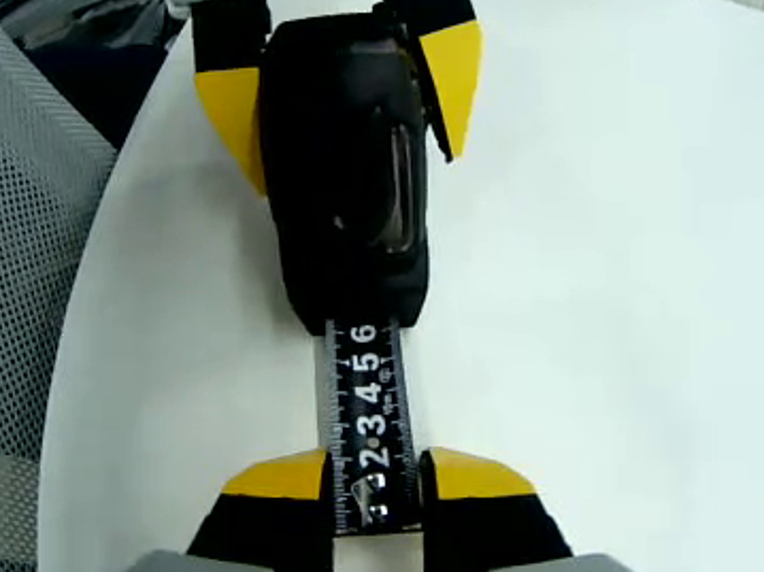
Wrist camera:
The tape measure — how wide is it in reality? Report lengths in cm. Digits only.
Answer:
2.3
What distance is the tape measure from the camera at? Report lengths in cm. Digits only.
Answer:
11.8
